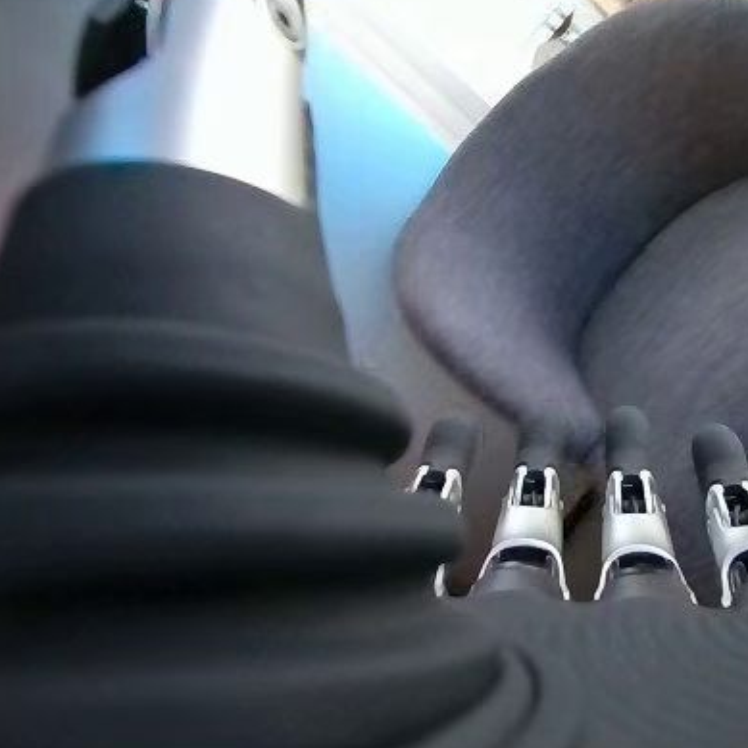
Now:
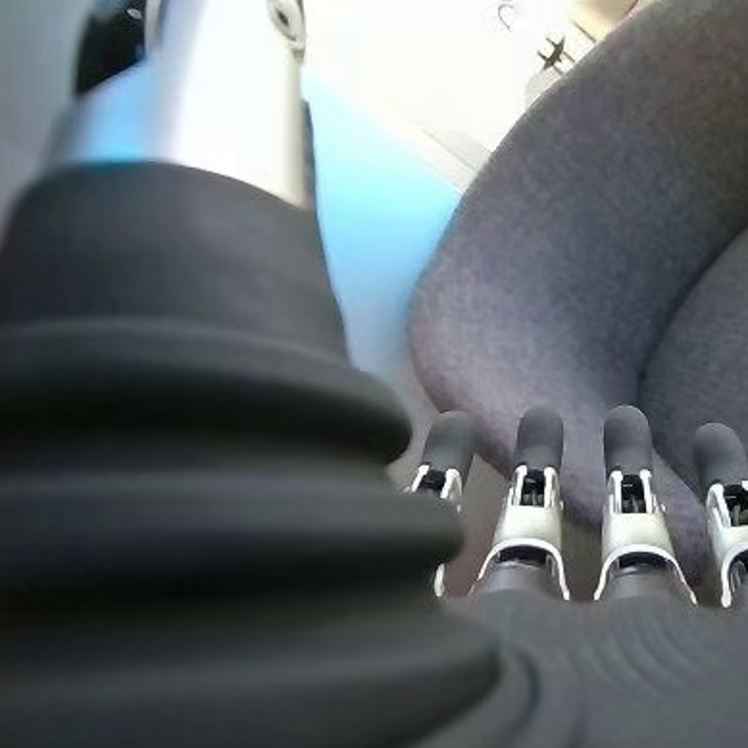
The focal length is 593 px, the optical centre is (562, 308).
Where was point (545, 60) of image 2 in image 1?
[553, 31]
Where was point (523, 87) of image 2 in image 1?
[533, 52]
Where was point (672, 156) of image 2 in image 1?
[627, 143]
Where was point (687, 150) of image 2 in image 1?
[640, 140]
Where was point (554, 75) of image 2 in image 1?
[559, 46]
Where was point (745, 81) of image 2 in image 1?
[687, 89]
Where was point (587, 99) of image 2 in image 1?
[562, 86]
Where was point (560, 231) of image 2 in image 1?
[528, 196]
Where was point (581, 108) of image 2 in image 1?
[556, 94]
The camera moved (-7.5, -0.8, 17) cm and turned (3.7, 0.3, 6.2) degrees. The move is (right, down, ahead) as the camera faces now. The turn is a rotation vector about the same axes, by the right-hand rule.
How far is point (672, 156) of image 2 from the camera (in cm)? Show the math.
Same point in image 1: (627, 143)
Lens distortion: small
With the camera's turn undone = (627, 143) rotated by (-3.7, -0.3, -6.2) degrees = (607, 178)
Disparity in x = 607 - 672 = -65 px
Pixels from centre = 607 - 562 = 45 px
Depth = (focal length * move right - pixels from centre * move ahead) / disparity = (593 * (-7.5) - 45 * 17) / (-65) = (-4447.5 - 765) / (-65) = -5212.5 / (-65) = 80.2 cm
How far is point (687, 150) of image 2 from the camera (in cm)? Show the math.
Same point in image 1: (640, 140)
Lens distortion: small
With the camera's turn undone = (640, 140) rotated by (-3.7, -0.3, -6.2) degrees = (619, 174)
Disparity in x = 619 - 687 = -68 px
Pixels from centre = 619 - 562 = 57 px
Depth = (focal length * move right - pixels from centre * move ahead) / disparity = (593 * (-7.5) - 57 * 17) / (-68) = (-4447.5 - 969) / (-68) = -5416.5 / (-68) = 79.7 cm
